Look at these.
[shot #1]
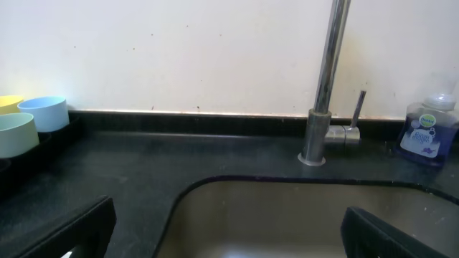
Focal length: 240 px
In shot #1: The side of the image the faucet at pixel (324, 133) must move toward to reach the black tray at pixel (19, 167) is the left.
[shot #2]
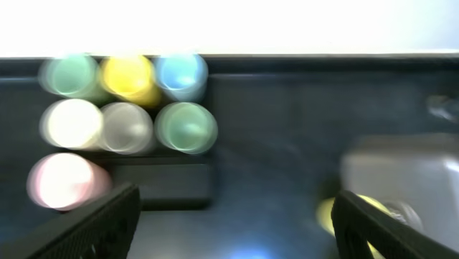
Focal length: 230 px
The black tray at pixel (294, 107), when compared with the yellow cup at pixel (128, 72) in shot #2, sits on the right.
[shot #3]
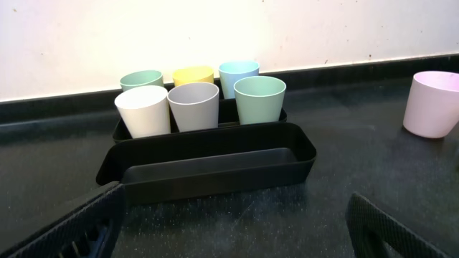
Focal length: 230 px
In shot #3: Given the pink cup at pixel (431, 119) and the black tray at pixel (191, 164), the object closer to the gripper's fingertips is the black tray.
